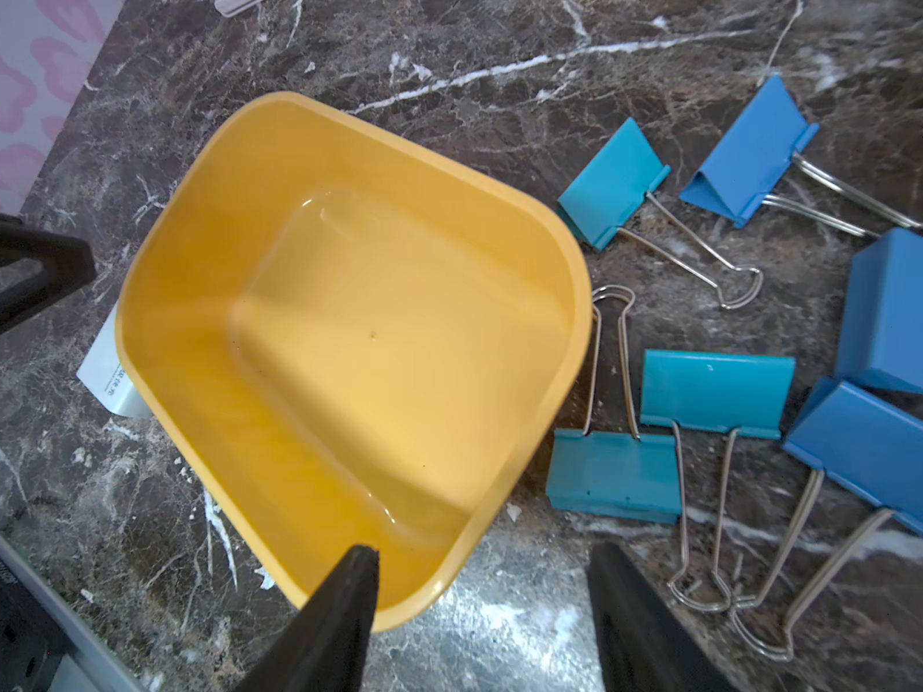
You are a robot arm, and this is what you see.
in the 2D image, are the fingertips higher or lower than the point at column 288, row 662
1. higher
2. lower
1. higher
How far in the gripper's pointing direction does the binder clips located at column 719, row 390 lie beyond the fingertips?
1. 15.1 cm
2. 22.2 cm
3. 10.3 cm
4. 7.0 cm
4. 7.0 cm
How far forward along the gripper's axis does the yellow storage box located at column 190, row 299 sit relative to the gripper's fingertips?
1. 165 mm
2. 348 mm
1. 165 mm
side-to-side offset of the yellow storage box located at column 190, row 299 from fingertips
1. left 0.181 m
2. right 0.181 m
1. left 0.181 m
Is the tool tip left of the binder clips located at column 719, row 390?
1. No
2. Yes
2. Yes
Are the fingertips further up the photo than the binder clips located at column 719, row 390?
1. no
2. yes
1. no
